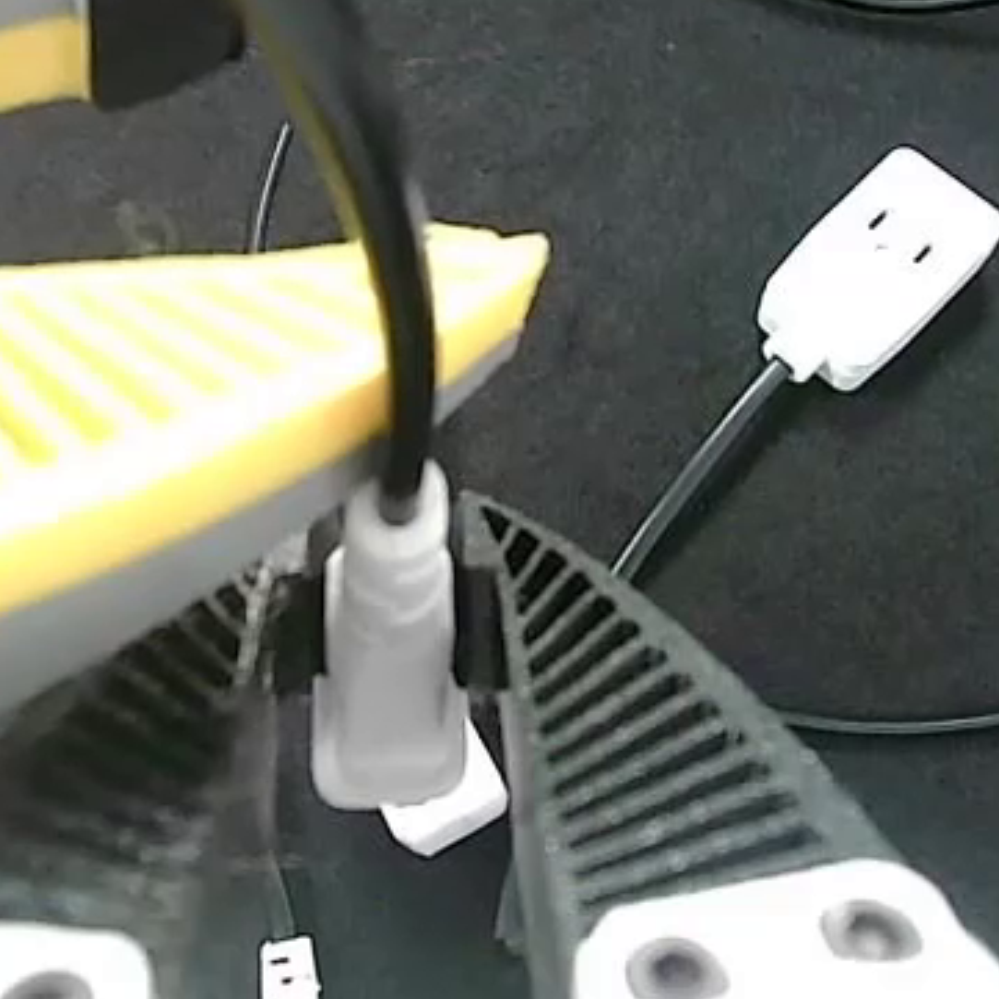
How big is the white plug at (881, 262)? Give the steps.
Actual size ≈ 5.4 cm
Opposite edges: (785, 364), (956, 183)
Size in the image = √((956 - 785)² + (364 - 183)²) = 249 px
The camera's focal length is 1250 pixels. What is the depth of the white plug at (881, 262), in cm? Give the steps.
Depth = focal length · actual size / size in the image = 1250 · 5.4 / 249 = 27.1 cm
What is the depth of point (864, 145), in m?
0.304
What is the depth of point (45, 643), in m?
0.072
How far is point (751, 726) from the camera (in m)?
0.096
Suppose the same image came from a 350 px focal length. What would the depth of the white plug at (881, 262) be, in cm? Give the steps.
Depth = focal length · actual size / size in the image = 350 · 5.4 / 249 = 7.6 cm
